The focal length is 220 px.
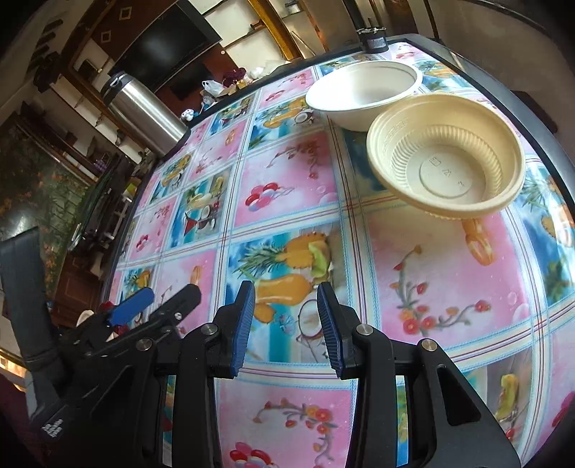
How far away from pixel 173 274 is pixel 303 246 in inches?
7.81

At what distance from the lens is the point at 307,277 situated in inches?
7.44

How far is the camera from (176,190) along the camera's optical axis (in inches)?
16.00

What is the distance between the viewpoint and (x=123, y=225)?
494 millimetres

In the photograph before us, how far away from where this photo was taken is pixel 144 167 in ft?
5.434

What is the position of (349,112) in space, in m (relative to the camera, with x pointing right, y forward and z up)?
(0.064, 0.189, 0.122)

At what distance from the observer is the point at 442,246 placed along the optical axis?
0.470 ft

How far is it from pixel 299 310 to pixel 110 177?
202.9 cm

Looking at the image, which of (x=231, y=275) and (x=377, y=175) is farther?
(x=231, y=275)

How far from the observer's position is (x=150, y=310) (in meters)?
0.278

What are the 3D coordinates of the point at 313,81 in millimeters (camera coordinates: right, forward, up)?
(57, 367, 311)

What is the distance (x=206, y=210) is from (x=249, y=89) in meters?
0.412

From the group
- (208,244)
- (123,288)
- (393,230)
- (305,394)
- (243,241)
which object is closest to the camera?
(305,394)

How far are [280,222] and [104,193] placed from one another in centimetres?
187.8

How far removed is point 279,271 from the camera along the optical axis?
0.205m

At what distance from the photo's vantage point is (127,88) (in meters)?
0.357

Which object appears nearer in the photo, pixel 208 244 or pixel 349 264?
pixel 349 264

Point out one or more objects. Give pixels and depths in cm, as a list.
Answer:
- beige bowl (446, 155): 16.7 cm
- white bowl (363, 94): 26.9 cm
